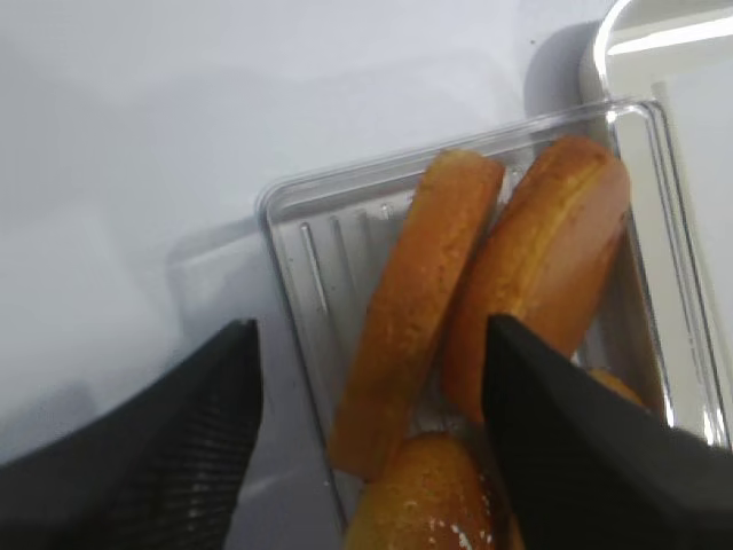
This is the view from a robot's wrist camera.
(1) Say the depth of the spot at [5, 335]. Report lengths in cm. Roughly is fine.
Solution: 19 cm.
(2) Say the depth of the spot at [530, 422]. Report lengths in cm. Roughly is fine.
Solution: 9 cm.
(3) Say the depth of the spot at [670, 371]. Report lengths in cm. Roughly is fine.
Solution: 21 cm.
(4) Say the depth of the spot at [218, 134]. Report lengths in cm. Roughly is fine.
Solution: 20 cm.
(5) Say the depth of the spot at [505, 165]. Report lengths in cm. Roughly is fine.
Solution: 23 cm.
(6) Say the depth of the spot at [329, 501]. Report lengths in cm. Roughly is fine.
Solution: 22 cm.
